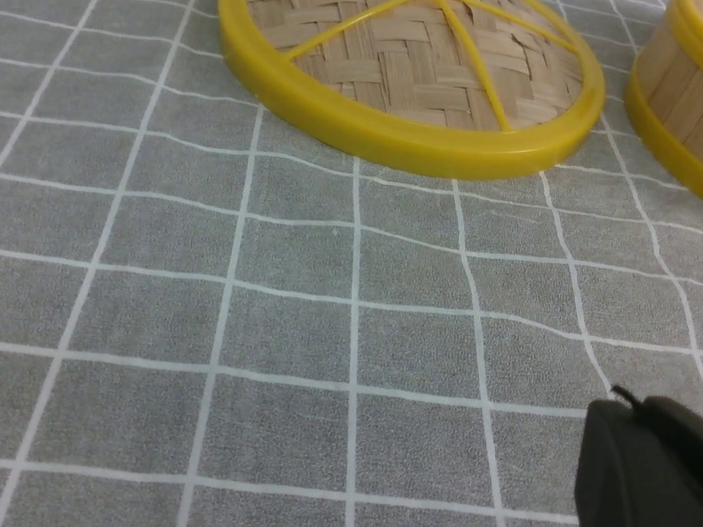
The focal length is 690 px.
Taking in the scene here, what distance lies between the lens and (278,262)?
0.874 feet

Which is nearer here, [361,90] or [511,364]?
[511,364]

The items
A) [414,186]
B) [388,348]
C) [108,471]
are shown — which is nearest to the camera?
[108,471]

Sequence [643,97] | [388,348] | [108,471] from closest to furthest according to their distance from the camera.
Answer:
[108,471] → [388,348] → [643,97]

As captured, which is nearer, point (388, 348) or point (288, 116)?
point (388, 348)

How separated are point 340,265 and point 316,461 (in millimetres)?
86

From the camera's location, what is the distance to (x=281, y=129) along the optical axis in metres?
0.326

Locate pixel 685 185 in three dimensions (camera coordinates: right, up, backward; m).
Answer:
(0.179, 0.042, -0.372)

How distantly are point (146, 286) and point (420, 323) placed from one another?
100 mm

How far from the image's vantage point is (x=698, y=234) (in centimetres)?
34.4

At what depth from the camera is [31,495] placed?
7.34 inches

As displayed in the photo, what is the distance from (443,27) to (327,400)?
0.725 ft

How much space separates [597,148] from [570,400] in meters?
0.181

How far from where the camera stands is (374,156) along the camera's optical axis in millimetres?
323

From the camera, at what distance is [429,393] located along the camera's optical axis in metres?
0.239

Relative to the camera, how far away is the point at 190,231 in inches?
10.54

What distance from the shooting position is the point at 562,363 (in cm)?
26.2

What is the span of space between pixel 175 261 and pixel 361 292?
2.75 inches

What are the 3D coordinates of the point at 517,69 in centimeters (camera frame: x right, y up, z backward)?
(8.7, 10.2, -36.4)

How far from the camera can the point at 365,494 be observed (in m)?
0.207

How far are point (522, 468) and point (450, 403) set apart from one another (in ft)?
0.103

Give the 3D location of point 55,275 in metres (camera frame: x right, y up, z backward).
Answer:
(-0.101, -0.004, -0.239)

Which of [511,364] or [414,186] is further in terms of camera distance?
[414,186]
